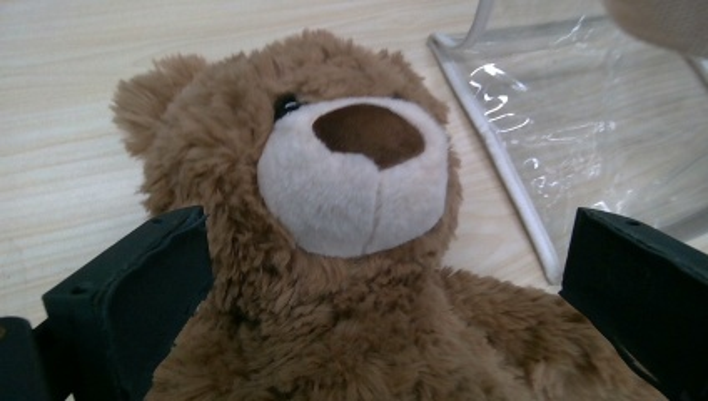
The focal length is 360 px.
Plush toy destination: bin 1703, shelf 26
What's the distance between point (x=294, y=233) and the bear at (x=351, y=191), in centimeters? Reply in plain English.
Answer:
In the real scene, point (x=294, y=233) and the bear at (x=351, y=191) are separated by 2.4 cm, point to point.
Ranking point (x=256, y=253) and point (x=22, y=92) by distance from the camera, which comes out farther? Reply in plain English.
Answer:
Of point (x=256, y=253) and point (x=22, y=92), the one with the larger depth is point (x=22, y=92).
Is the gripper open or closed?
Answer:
The gripper is open, with its two jaws apart.
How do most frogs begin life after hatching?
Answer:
Most frogs begin life as tadpoles living in water.
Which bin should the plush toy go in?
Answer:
The plush toy should go in bin 1703.
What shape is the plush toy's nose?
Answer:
A rounded oval.
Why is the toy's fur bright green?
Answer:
It isn't green; the fur is brown.
